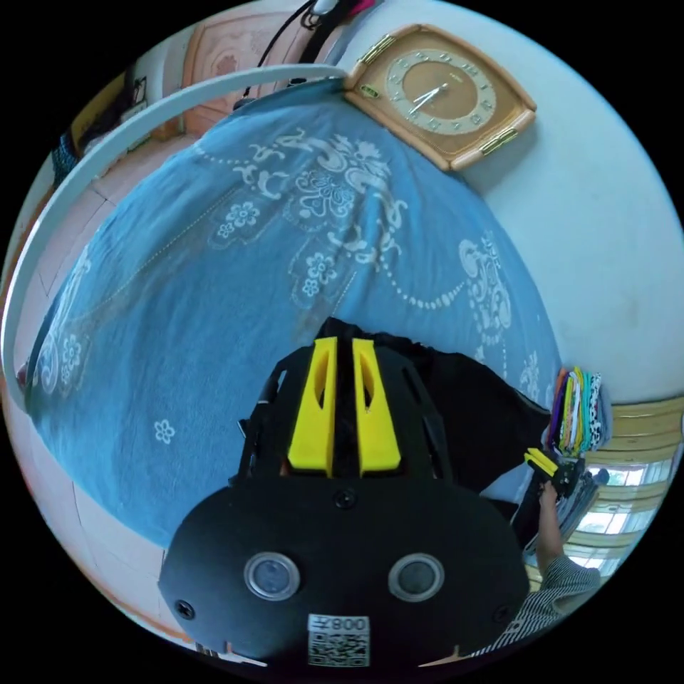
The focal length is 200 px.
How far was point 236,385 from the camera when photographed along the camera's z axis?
0.866 ft

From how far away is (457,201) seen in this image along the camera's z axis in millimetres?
544

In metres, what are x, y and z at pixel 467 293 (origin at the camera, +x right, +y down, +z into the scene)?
(0.354, -0.153, 0.504)

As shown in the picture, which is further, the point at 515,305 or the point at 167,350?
the point at 515,305

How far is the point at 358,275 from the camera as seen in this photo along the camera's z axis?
1.177 feet

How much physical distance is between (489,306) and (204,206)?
79.6 centimetres

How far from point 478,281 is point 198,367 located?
0.741 meters

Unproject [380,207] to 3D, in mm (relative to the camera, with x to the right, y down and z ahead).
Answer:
(81, -319, 391)

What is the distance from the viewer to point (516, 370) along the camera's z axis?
2.070 ft

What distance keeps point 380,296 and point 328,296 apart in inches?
4.26

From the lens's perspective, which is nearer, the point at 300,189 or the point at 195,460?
the point at 195,460

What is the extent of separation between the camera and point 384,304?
0.379m

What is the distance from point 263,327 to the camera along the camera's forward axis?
287 millimetres

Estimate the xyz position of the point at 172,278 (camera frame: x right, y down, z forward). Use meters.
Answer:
(-0.262, -0.103, 0.227)

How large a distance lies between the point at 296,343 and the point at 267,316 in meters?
0.061

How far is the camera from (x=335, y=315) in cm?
33.7

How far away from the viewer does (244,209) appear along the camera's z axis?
0.275 meters

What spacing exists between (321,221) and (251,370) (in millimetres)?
295

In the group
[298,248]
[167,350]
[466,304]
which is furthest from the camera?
[466,304]

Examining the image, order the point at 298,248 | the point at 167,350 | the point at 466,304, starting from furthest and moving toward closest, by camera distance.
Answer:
the point at 466,304 → the point at 298,248 → the point at 167,350

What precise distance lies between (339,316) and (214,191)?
1.094 feet

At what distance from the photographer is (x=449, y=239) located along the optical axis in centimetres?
49.3

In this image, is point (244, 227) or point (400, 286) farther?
point (400, 286)
